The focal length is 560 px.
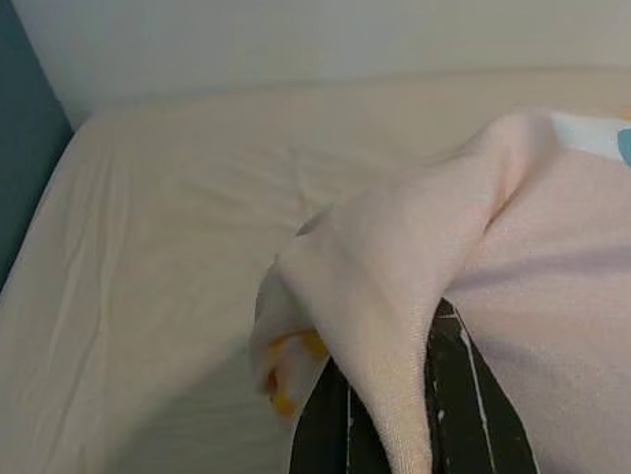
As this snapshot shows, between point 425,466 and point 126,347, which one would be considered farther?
point 126,347

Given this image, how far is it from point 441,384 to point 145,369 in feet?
1.749

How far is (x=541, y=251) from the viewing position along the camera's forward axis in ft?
0.365

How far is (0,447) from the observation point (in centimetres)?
52.0

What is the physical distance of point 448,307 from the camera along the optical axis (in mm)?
85

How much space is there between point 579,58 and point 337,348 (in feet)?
3.057

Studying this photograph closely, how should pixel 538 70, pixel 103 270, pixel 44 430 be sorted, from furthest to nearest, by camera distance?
1. pixel 538 70
2. pixel 103 270
3. pixel 44 430

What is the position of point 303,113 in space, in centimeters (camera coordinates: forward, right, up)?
(84.1, -1.7, 18.5)

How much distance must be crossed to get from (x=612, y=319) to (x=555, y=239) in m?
0.020

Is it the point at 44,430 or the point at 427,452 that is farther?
the point at 44,430

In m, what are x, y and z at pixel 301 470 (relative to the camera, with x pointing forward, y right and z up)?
(0.064, -0.002, -0.027)

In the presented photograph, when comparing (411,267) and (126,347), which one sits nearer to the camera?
(411,267)

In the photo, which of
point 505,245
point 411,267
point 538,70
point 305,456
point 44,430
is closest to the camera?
point 305,456

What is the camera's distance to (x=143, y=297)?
624 millimetres

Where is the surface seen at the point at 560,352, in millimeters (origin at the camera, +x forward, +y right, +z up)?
(96, 44, -21)

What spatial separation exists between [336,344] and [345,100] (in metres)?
0.803

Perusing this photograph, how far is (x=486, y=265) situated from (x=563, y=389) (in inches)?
1.09

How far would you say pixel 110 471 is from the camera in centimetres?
49.3

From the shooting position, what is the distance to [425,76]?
0.871 m

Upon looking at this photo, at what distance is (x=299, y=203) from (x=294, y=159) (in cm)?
9.2

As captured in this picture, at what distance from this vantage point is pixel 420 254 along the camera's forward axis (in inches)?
3.51

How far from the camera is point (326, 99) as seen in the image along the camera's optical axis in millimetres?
858

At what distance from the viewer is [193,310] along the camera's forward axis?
60.3 centimetres
